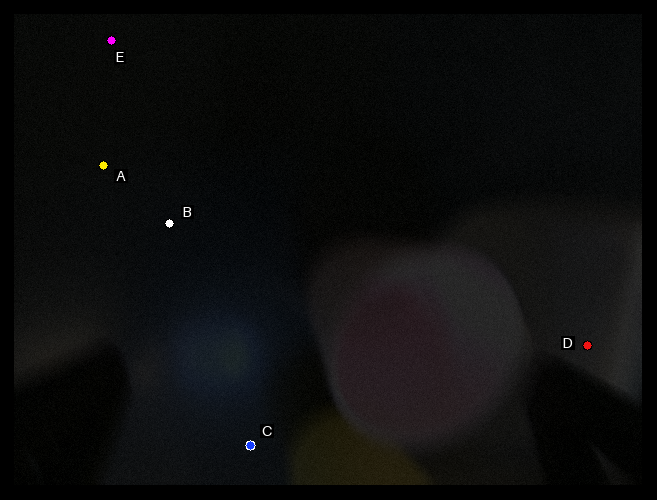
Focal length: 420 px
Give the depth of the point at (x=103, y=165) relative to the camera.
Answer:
roughly 18.2 cm
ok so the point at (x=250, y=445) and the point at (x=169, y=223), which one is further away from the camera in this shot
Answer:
the point at (x=250, y=445)
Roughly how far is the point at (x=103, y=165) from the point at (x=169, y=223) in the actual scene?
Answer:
roughly 3.8 cm
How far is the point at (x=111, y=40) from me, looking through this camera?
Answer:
roughly 17.6 cm
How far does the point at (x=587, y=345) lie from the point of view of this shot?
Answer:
roughly 29.5 cm
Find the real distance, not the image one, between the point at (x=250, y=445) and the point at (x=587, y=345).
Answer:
roughly 23.3 cm
